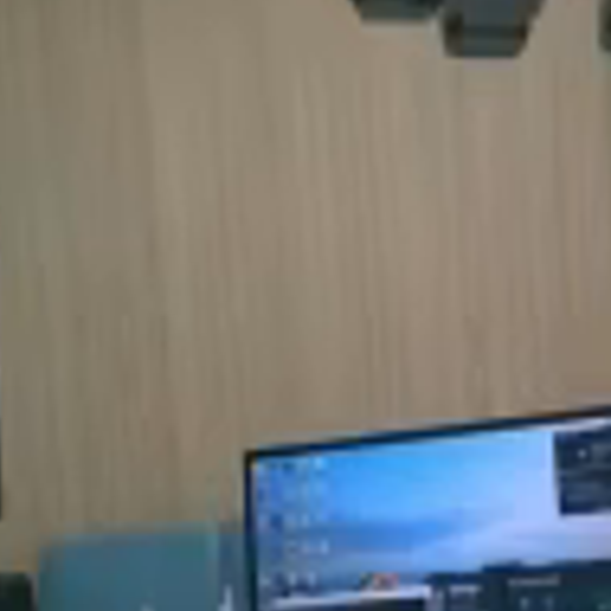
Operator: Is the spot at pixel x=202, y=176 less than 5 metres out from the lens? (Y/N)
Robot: Y
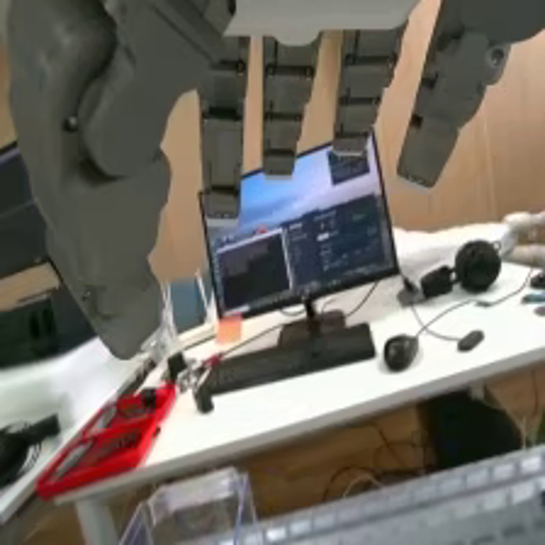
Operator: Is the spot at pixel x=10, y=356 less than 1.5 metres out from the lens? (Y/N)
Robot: Y
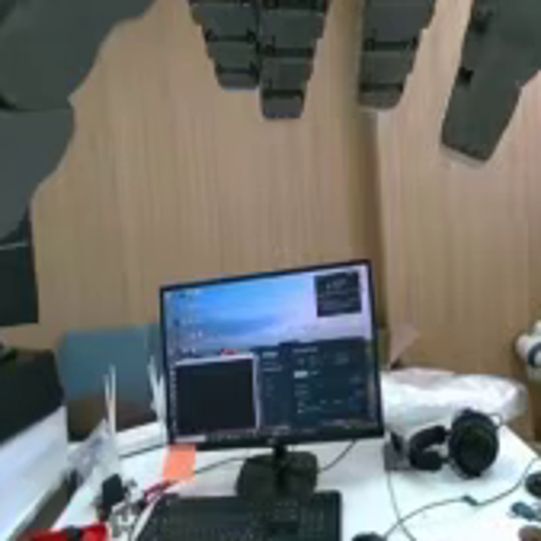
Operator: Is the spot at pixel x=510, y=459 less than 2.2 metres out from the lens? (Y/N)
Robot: Y
